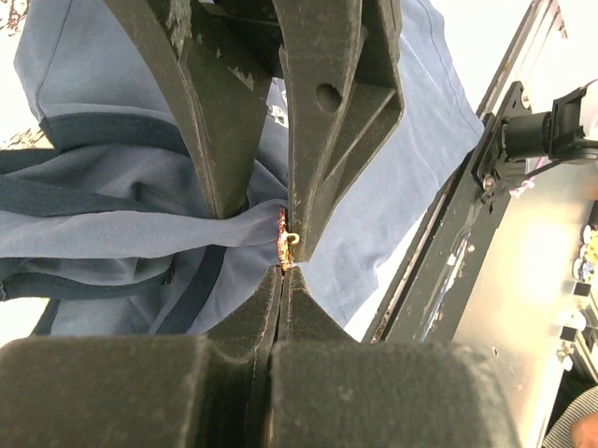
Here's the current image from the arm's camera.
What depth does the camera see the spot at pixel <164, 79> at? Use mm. About 126 mm
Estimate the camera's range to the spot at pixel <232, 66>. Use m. About 0.143 m
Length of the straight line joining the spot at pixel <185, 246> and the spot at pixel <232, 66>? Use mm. About 79 mm
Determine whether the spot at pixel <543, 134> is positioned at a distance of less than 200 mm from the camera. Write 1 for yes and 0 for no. 0
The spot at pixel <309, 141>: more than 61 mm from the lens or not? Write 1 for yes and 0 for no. 1
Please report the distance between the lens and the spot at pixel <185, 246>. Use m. About 0.164 m
